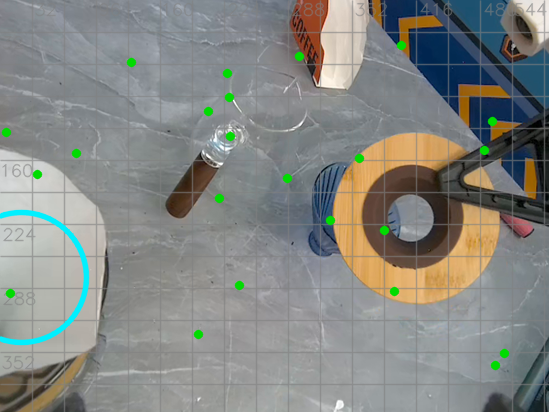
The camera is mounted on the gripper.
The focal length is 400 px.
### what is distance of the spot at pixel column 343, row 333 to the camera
0.409 m.

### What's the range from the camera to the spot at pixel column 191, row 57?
0.512 m.

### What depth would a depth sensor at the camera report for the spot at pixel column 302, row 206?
0.464 m.

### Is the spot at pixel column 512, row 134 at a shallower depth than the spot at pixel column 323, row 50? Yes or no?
Yes.

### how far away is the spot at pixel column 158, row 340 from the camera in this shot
0.348 m.

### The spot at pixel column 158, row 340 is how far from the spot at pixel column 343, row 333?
0.178 m.

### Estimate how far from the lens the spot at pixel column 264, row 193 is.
0.454 m.

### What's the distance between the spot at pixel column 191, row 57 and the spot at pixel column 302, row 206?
0.229 m.

